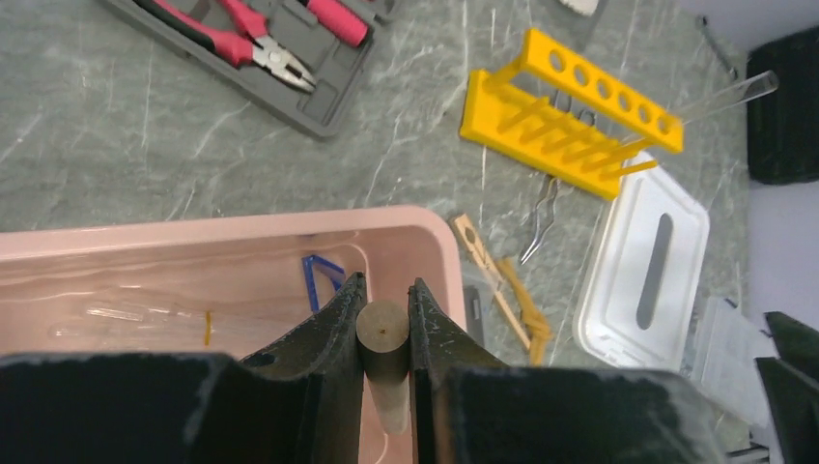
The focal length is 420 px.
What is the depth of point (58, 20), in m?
0.283
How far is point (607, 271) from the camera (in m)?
0.519
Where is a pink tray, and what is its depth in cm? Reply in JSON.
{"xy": [223, 263], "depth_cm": 31.5}
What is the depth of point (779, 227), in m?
0.741
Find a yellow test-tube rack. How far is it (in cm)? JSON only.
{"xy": [516, 123], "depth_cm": 41.7}
